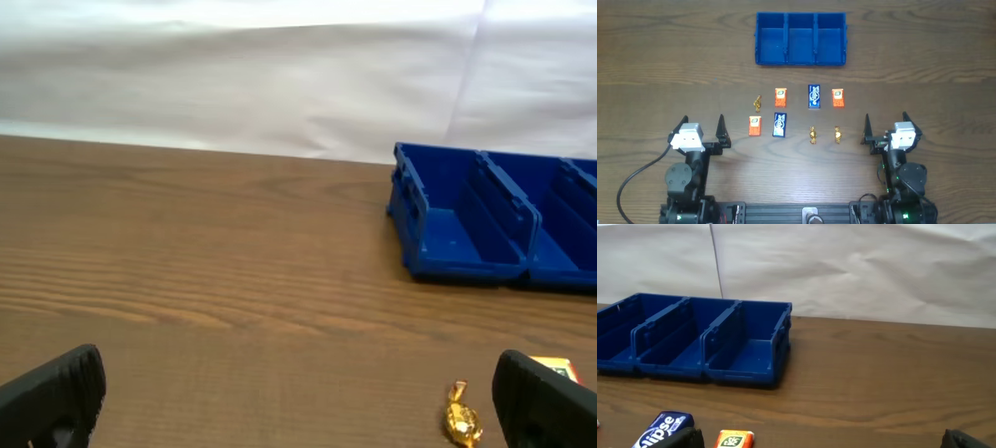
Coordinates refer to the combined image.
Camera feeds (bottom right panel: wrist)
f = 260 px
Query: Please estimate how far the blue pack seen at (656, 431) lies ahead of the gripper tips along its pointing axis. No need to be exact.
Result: approximately 12 centimeters
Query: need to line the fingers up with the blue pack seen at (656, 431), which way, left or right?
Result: left
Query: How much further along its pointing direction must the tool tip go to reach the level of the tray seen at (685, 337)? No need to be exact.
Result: approximately 34 centimeters
